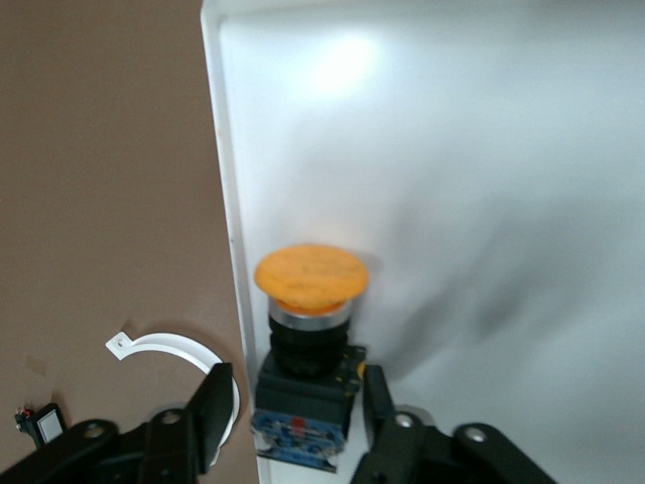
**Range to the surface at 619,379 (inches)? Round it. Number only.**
7

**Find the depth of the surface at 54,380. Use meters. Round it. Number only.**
0.51

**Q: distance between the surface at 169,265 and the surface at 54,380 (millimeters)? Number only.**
259

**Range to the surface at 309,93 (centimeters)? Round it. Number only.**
16

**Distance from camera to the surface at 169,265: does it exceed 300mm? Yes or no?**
yes

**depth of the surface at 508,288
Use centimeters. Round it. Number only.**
17

